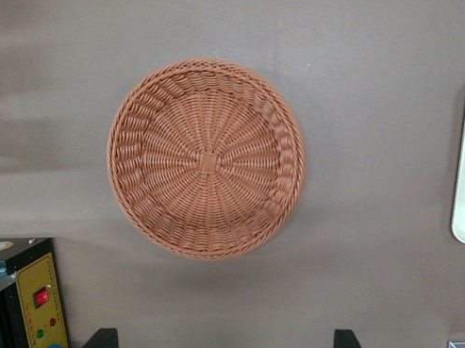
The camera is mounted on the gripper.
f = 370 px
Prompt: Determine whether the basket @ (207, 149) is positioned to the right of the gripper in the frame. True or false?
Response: False

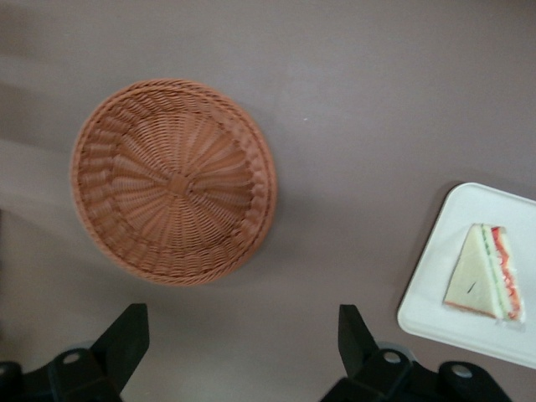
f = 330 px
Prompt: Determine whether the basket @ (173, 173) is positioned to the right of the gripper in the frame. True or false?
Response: False

